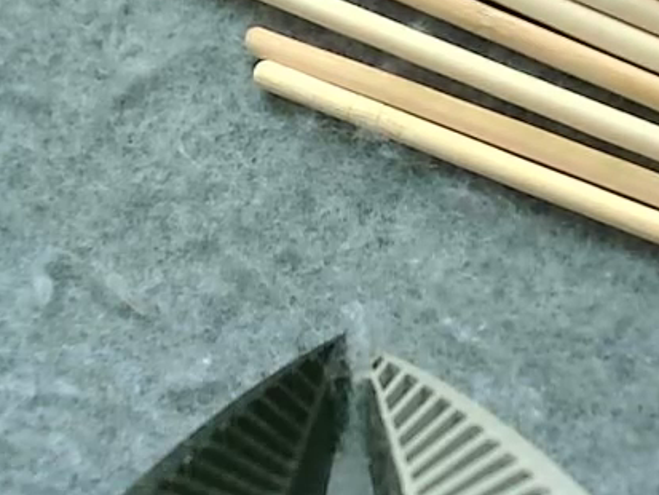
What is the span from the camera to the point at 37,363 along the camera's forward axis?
0.148 m

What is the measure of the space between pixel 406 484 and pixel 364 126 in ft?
0.232

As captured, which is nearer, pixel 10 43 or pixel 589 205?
pixel 589 205

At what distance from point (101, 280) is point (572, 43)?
0.101 m

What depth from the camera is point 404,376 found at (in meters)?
0.114

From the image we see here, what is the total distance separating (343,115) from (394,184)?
16 mm

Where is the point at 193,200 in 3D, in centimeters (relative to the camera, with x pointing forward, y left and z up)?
(14.5, 2.7, 0.9)

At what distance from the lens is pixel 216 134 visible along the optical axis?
0.477ft

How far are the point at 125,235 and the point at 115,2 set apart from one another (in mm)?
48

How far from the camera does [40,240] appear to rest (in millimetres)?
150

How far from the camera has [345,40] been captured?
0.464ft

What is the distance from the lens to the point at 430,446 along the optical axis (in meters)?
0.095

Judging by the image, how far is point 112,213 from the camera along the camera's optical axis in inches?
5.82

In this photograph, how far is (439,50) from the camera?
133 millimetres

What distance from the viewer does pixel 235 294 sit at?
0.142m

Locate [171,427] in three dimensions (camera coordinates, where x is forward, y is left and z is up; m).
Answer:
(0.142, 0.030, -0.034)

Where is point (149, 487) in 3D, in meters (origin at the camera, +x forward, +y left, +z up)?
(0.088, 0.021, -0.029)

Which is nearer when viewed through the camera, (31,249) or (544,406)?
(544,406)

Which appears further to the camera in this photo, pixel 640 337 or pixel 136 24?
pixel 136 24

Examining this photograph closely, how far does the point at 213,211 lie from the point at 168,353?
29 mm

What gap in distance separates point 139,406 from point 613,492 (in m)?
0.090
